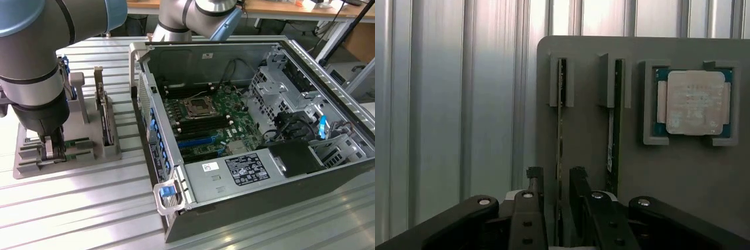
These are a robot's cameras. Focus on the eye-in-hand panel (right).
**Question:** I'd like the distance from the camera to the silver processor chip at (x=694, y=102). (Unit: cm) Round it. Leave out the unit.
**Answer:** 17

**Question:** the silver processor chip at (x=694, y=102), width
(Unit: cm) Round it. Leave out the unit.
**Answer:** 4

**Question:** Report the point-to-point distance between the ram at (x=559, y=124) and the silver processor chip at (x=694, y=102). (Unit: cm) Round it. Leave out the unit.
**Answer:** 9

